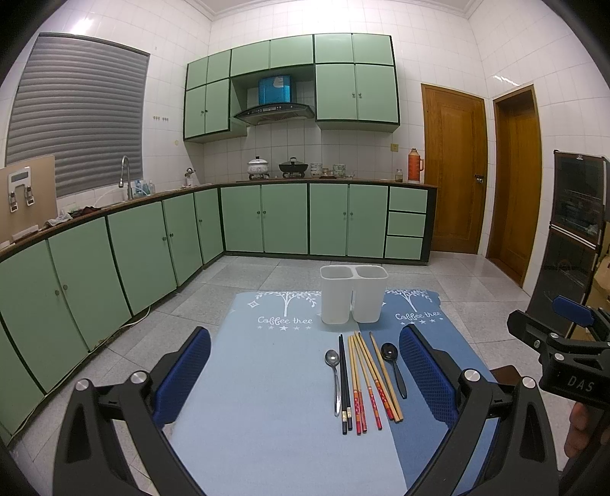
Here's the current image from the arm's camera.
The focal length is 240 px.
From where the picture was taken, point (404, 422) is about 27 centimetres away.
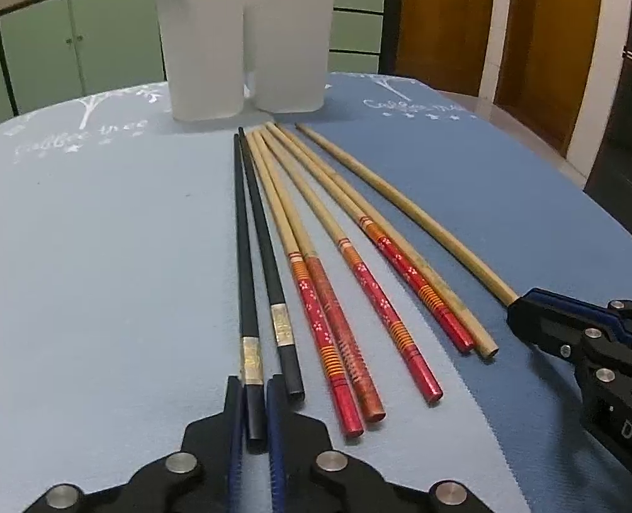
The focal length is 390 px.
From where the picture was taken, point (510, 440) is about 12 centimetres away.
